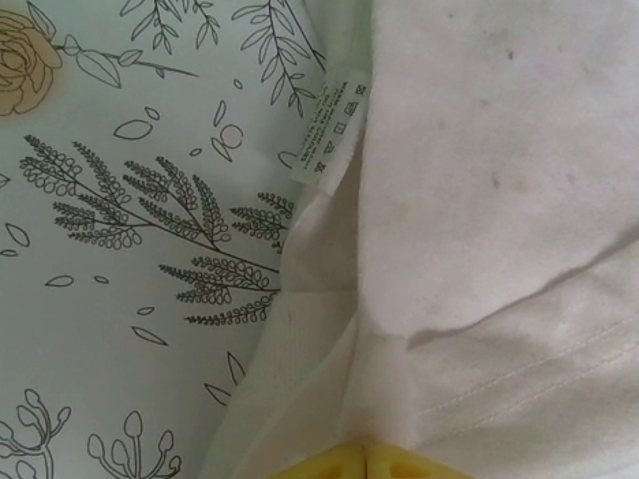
Find the distance between the white care label at (x=331, y=131) and the camera. A rough figure will do. Reply in plain English. The camera depth at the white care label at (x=331, y=131) is 0.14 m.
What is the true 3D distance from the white care label at (x=331, y=131) to the point at (x=579, y=276)? A rough figure will do. Reply in plain English. The vector from the white care label at (x=331, y=131) to the point at (x=579, y=276) has a length of 0.08 m.
Looking at this photo, what's the depth of the point at (x=355, y=401)? A rough figure will do. Reply in plain English. Seen from the camera, the point at (x=355, y=401) lies at a depth of 0.11 m.
What is the Euclidean distance between the point at (x=550, y=381) and the point at (x=355, y=401)? A rough figure will do. Reply in plain English. distance from the point at (x=550, y=381) to the point at (x=355, y=401) is roughly 0.06 m
what depth is the point at (x=550, y=381) at
A rough figure will do. Reply in plain English. The point at (x=550, y=381) has a depth from the camera of 0.14 m.
How far is the point at (x=33, y=81) located from the point at (x=71, y=223)? A rough figure will do. Reply in plain English. The point at (x=71, y=223) lies at a distance from the point at (x=33, y=81) of about 0.04 m.
